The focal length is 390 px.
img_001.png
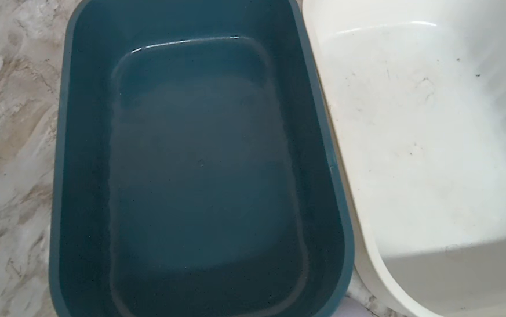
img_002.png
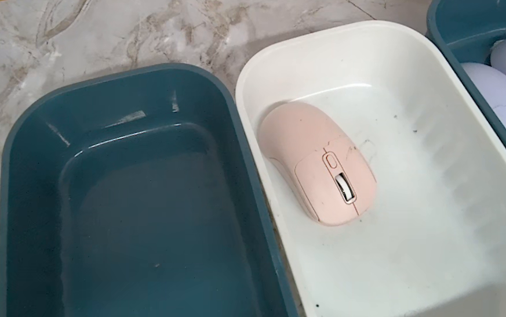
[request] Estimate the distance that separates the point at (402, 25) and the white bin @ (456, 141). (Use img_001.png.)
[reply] 10.5 centimeters.
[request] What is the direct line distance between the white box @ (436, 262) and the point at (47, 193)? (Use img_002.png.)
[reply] 29.7 centimeters.
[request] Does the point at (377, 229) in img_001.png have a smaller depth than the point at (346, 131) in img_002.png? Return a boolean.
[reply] True
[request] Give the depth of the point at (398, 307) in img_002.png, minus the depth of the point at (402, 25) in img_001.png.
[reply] -5.7 centimeters.
